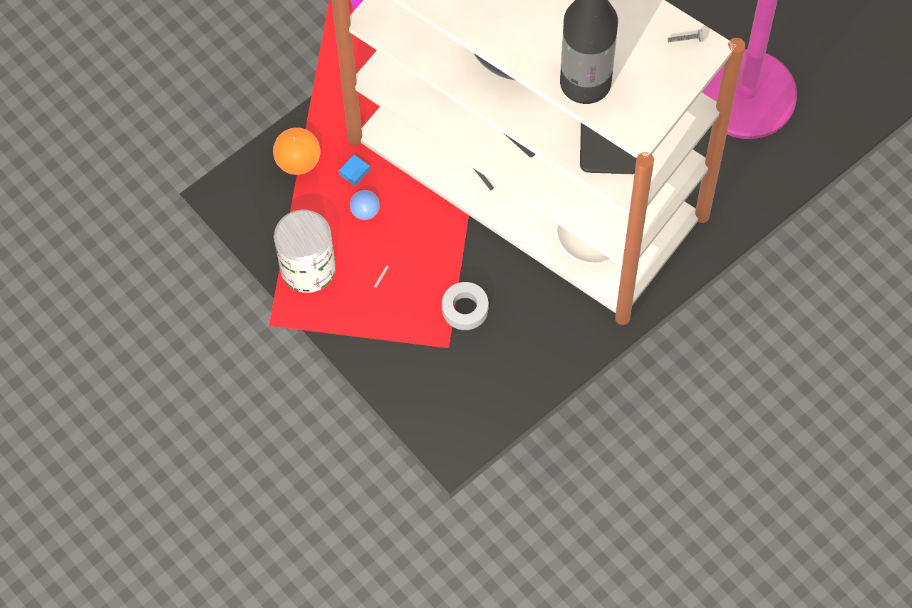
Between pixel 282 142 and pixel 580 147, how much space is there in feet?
1.607

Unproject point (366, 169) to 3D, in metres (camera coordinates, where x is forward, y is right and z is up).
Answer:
(3.109, -0.122, 0.184)

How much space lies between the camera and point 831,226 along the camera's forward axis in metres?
4.052

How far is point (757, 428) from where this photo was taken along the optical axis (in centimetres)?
390.2

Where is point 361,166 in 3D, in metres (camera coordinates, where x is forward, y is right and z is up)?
(3.110, -0.128, 0.187)

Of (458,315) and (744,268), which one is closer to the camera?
(458,315)

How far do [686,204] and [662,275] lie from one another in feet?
0.345

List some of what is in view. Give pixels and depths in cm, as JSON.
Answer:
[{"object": "can", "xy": [305, 250], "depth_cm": 295.6}]

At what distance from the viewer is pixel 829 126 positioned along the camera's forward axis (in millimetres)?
3146

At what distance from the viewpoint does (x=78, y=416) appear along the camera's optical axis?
3.924 metres

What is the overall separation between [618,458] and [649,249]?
0.888 m

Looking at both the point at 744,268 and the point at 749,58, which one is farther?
the point at 744,268

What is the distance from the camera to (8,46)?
4214mm

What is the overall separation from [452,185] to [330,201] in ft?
0.544

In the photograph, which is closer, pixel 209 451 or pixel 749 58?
pixel 749 58

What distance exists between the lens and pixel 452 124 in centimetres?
297.0

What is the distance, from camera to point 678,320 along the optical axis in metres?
3.983

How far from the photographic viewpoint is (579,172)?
2.772 meters
